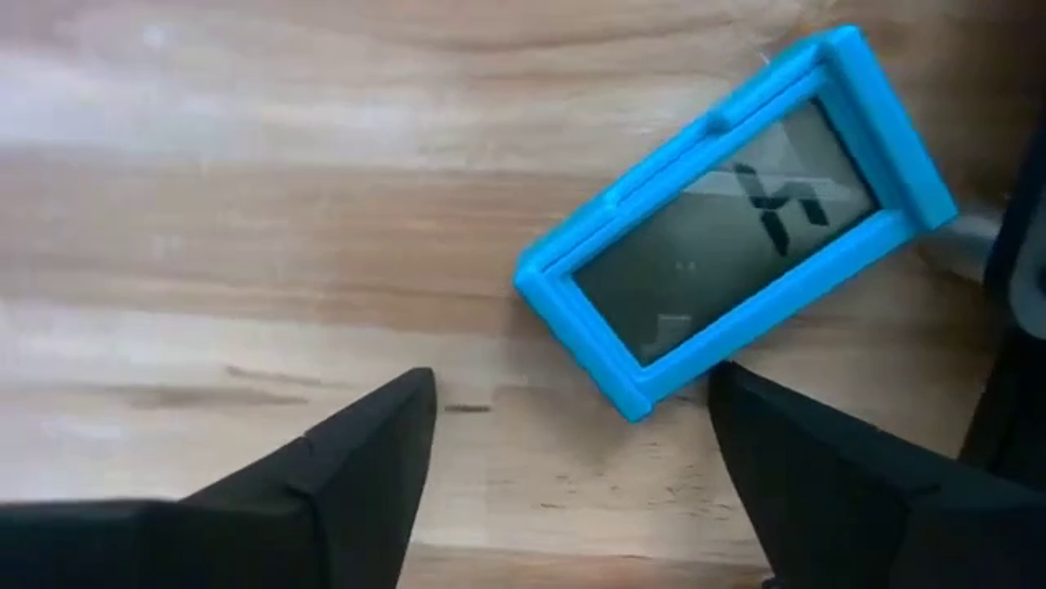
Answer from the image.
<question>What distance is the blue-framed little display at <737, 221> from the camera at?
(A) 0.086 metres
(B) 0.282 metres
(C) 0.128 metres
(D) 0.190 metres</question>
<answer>A</answer>
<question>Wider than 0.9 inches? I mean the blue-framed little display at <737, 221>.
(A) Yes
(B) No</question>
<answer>A</answer>
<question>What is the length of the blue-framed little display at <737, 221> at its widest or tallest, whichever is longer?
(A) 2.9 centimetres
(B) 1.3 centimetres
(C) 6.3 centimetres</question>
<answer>C</answer>
